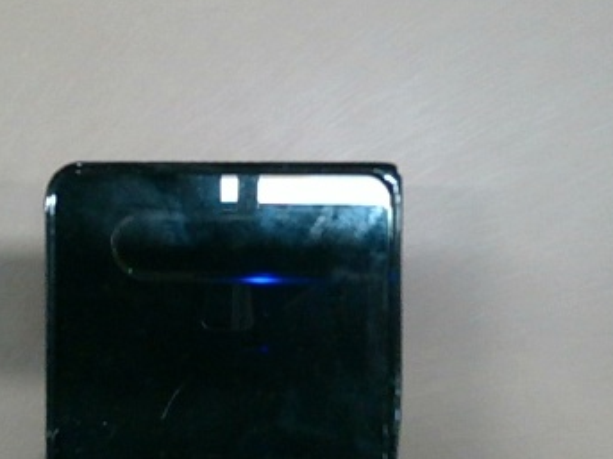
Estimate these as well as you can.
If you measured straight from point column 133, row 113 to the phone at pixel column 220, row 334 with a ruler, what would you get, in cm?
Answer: ~6.4 cm
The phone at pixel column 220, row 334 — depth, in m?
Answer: ~0.134 m
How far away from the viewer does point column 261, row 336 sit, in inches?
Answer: ~5.3 in
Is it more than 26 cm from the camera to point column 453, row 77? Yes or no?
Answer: No
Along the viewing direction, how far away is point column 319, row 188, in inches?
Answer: ~5.3 in
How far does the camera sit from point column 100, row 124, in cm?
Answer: ~16.7 cm
